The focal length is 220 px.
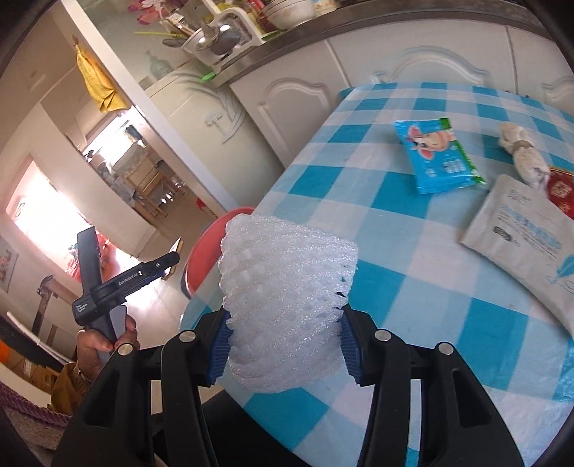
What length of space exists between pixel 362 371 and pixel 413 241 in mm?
133

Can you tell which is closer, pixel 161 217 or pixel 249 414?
pixel 249 414

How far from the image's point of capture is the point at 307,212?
0.790ft

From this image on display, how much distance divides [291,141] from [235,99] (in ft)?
0.96

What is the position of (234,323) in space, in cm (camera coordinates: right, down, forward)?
(-2.5, 3.9, 9.4)

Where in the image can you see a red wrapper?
[559, 187]

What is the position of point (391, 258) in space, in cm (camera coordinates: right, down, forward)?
(8.3, 1.6, 16.3)

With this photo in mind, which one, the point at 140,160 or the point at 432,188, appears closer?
the point at 432,188

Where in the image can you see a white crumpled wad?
(523,154)

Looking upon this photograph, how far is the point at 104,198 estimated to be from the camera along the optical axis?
1.77m

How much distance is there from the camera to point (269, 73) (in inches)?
19.90

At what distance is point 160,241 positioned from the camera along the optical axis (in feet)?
6.69

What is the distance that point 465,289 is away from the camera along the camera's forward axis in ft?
0.39

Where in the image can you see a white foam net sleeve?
[287,287]

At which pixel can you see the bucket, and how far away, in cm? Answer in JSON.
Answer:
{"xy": [202, 251], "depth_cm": 48.5}

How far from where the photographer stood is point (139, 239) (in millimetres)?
2199

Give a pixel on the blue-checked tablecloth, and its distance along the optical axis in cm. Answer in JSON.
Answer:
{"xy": [412, 287], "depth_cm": 14.2}

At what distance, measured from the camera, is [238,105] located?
2.411 ft

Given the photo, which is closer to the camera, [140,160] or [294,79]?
[294,79]

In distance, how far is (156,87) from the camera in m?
0.51

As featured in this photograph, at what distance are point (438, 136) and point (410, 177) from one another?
0.07m

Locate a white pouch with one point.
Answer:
(520, 244)

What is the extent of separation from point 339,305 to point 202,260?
0.44 m
